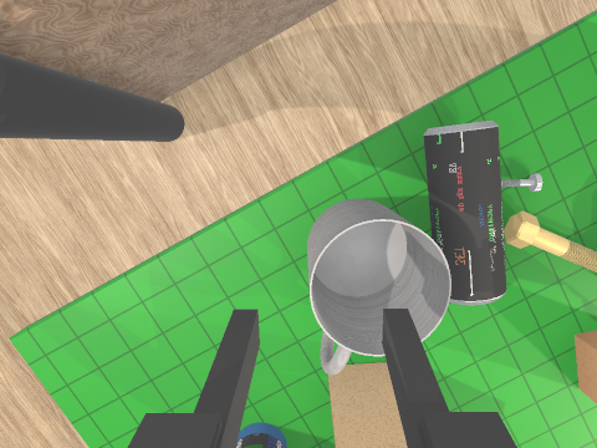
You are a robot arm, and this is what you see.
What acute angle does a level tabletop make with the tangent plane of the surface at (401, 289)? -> 90 degrees.
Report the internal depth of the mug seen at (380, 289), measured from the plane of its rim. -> 105 millimeters.
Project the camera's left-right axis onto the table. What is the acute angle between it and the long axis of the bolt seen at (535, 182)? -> 2 degrees.
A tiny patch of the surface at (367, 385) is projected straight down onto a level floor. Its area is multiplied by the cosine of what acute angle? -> 78 degrees.
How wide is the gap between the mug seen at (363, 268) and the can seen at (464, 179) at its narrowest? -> 15 millimeters.
